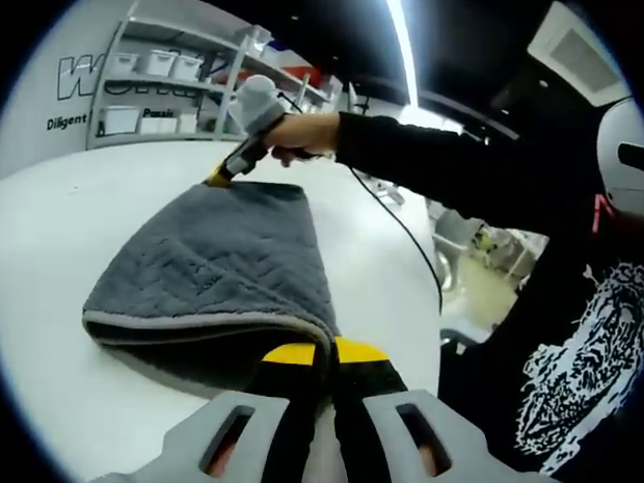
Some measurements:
Q1. I need to know: is pixel <465, 291> over 100 cm from the camera? True or false?
A1. true

Q2. How far is pixel <414, 337> from me, looking through this camera?
A2. 17.2 cm, roughly.

Q3. Tell me: pixel <165, 155> or pixel <292, 139>, which is nearer the camera?
A3. Closer: pixel <292, 139>

Q4. What is the depth value of pixel <144, 203>?
A4. Maybe 24.2 cm.

Q5. What is the depth value of pixel <357, 241>?
A5. Approximately 33.4 cm.

